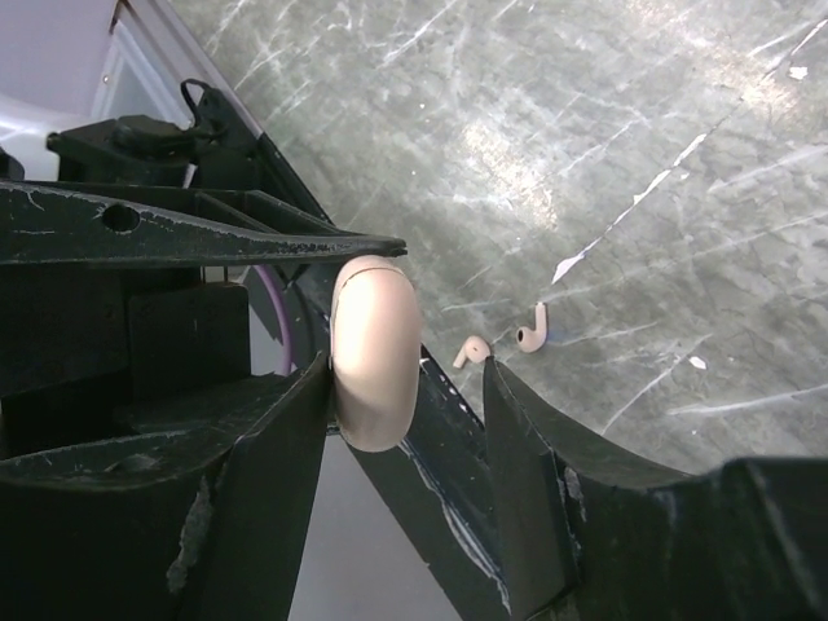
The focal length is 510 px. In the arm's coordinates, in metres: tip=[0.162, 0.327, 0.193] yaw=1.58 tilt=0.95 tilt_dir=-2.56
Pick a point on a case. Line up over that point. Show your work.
Case: pixel (375, 349)
Spot straight below the gripper: (604, 310)
Error right in the image ≈ 0.005 m (measured in the arm's xy plane; from this camera angle, the point appears left of the landing spot)
Error up in the image ≈ 0.010 m (measured in the arm's xy plane; from this camera angle, the point appears below the landing spot)
Image right, in the arm's axes = (cos(yaw), sin(yaw)) = (cos(1.58), sin(1.58)) = (-0.009, 1.000)
Image up, in the arm's axes = (-sin(yaw), cos(yaw)) = (-1.000, -0.009)
Move = error right · image right + error up · image up = 0.005 · (-0.009, 1.000) + 0.010 · (-1.000, -0.009) = (-0.010, 0.005) m
New position = tip + move = (0.162, 0.327) + (-0.010, 0.005) = (0.152, 0.332) m
Distance to move = √((-0.010)² + 0.005²) = 0.011 m
Lined up before the move (within 0.02 m)? 0.011 < 0.02, so yes
